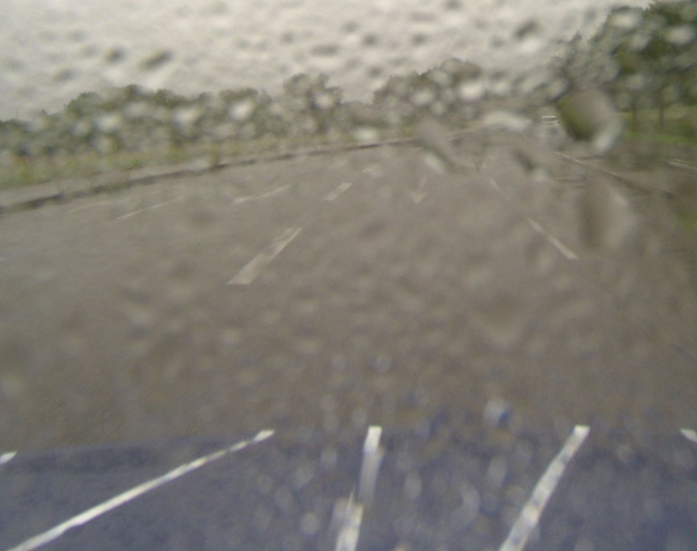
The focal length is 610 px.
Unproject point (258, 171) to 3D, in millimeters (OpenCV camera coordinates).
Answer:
(-3080, -3621, 20941)

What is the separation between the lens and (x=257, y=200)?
43.3 feet

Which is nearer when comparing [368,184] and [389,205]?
[389,205]

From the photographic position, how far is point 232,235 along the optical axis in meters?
9.35

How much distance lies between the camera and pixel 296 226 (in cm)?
978

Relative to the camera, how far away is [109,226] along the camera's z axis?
11034mm

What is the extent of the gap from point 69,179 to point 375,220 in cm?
1210

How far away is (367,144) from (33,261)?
27.0 m

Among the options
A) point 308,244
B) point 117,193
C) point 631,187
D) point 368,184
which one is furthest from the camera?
point 117,193

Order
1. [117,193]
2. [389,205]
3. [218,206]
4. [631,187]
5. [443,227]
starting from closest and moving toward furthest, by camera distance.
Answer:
[443,227]
[389,205]
[218,206]
[631,187]
[117,193]

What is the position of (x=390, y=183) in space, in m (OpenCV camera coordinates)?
(1.04, -2.24, 14.82)

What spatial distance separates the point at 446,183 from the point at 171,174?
9.65m

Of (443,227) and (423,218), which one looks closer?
(443,227)

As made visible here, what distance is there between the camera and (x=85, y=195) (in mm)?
15431

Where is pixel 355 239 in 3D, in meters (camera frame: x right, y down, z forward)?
(0.11, -0.54, 8.64)

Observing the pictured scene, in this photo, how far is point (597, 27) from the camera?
5658 centimetres

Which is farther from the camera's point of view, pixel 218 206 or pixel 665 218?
pixel 218 206

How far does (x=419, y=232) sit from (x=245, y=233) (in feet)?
8.52

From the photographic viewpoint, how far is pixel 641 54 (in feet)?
149

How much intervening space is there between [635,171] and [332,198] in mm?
9260

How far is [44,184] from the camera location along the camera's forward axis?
17.1m

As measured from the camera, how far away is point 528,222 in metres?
9.44

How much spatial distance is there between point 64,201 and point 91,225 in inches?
176
